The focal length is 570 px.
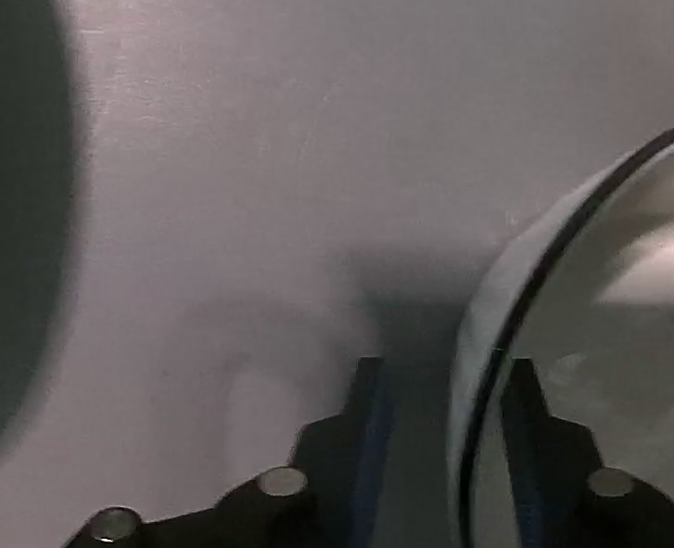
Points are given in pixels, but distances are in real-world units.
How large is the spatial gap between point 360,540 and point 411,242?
0.07m

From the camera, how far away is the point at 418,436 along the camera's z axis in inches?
5.42

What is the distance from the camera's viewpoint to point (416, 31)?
12.5cm

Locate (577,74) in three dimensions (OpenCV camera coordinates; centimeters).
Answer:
(6.0, -5.1, 12.9)

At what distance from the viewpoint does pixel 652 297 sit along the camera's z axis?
0.13 metres

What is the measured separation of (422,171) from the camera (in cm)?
13.0

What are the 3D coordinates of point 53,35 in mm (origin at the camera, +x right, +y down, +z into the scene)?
(-74, -56, 121)

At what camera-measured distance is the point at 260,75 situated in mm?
125

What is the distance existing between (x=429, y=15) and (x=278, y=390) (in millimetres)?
97

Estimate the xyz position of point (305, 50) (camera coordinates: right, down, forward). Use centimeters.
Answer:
(-0.9, -5.1, 12.5)

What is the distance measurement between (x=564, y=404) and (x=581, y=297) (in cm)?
2.8

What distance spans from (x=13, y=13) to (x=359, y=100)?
0.312 ft

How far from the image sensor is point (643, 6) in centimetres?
12.7

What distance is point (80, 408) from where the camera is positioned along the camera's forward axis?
13.3 cm

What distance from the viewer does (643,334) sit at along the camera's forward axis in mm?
129

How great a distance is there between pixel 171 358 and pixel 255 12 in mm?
84

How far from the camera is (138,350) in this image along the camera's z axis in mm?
132

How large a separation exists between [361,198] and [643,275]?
72mm
